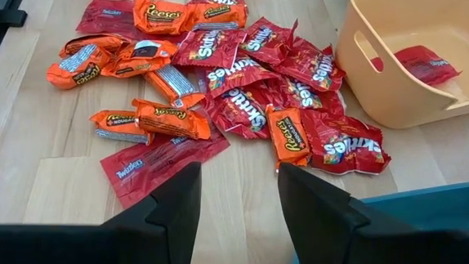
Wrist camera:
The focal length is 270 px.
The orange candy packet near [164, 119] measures 25 mm across.
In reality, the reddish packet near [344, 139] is 70 mm wide.
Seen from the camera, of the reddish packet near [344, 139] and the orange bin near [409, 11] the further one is the orange bin.
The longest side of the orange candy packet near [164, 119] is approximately 70 mm.
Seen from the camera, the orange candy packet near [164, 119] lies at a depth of 239 mm.
